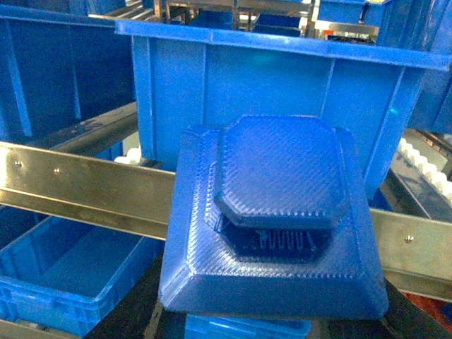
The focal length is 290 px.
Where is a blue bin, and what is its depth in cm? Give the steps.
Pixel: (239, 73)
Edges: (136, 93), (405, 126)
Apparent size = sqrt((405 - 136)**2 + (126 - 93)**2) = 271 px
Actual size ~ 30.4 cm
Distance from the camera = focal length * actual size / apparent size = 290 * 30.4 / 271 = 32.5 cm
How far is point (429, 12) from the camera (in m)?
0.598
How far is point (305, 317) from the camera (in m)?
0.063
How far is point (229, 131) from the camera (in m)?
0.069
